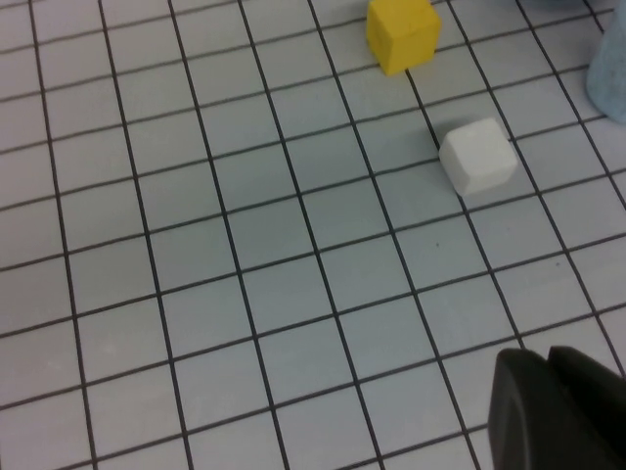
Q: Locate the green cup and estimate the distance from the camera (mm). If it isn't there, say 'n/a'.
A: n/a
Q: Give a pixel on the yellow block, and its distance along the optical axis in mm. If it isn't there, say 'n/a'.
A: 401,33, 429mm
